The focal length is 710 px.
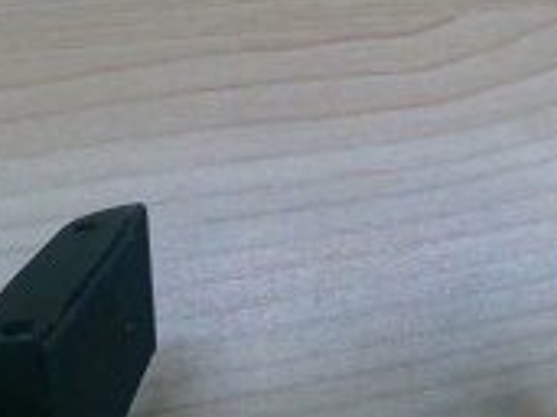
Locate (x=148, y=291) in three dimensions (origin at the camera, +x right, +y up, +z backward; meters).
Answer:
(-0.018, -0.011, -0.097)

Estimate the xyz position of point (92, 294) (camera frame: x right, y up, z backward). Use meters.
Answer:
(-0.020, -0.009, -0.077)

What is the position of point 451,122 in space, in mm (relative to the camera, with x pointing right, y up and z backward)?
(35, 17, -141)

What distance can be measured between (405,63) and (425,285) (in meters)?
0.050

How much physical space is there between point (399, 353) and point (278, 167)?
4.2 centimetres

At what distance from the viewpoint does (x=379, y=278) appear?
0.410 feet

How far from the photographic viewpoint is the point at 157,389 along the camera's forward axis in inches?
4.53

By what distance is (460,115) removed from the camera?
0.142m

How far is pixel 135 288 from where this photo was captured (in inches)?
3.57

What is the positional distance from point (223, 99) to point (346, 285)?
0.046 metres

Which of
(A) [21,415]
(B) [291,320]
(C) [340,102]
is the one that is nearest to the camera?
(A) [21,415]

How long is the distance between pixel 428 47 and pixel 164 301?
7.7 centimetres

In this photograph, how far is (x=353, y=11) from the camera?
154 mm

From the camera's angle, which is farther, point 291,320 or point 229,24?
point 229,24

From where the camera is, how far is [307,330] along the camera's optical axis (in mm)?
120

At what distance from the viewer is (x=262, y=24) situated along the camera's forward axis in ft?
0.499

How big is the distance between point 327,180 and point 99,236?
0.057 metres

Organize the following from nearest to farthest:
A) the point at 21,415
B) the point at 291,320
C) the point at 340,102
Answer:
the point at 21,415
the point at 291,320
the point at 340,102

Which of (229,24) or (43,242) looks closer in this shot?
(43,242)

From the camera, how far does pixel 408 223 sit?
13.1 cm

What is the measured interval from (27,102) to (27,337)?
0.086m

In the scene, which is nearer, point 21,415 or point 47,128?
point 21,415

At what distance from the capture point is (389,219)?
13.1cm
